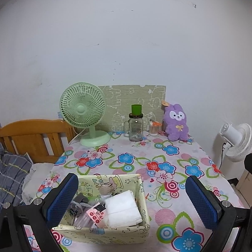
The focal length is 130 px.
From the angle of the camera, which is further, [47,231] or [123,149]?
[123,149]

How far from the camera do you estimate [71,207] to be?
230 mm

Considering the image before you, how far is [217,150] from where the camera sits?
863 mm

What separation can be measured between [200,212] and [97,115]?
0.546m

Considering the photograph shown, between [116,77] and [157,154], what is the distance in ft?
1.549

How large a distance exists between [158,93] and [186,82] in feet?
0.627

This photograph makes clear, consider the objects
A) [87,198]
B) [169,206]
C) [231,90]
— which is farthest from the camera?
[231,90]

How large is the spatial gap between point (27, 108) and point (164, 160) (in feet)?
3.177

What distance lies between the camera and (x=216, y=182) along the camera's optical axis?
0.352m

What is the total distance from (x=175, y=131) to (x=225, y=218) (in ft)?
2.137

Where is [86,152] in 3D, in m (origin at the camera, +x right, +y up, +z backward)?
(-0.191, -0.127, -0.595)

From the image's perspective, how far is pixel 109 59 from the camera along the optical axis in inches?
26.15

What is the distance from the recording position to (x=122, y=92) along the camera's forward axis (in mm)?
736

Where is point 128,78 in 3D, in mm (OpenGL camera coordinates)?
(11, 272, -707)

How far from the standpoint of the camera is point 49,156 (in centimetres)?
86.8

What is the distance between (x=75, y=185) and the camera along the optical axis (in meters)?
0.100

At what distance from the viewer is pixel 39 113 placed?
0.768 metres

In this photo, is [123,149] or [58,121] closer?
[123,149]

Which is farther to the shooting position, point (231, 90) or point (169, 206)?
point (231, 90)

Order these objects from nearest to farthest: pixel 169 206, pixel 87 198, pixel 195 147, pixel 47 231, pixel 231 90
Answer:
pixel 47 231
pixel 87 198
pixel 169 206
pixel 195 147
pixel 231 90

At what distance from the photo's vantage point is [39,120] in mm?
754

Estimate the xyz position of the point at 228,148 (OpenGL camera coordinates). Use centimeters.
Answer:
(70.6, -13.8, -67.5)

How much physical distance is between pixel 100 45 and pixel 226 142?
1.008 meters
